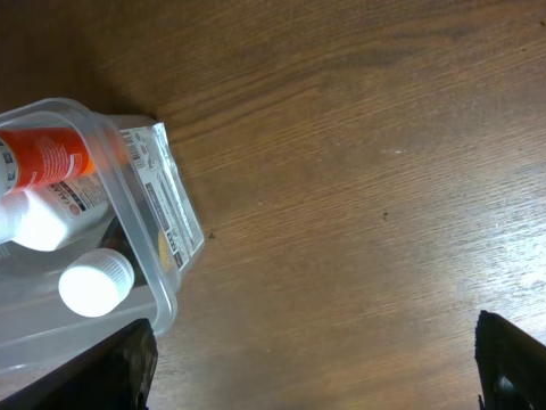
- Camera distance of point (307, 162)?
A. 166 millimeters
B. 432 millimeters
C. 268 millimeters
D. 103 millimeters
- C
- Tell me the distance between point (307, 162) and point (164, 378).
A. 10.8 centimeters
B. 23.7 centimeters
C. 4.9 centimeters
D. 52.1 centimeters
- B
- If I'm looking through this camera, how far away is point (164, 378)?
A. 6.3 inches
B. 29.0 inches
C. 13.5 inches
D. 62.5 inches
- C
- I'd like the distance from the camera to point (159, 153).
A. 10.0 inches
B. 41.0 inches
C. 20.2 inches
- A
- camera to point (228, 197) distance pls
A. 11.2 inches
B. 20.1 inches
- A
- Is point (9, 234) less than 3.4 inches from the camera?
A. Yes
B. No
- B
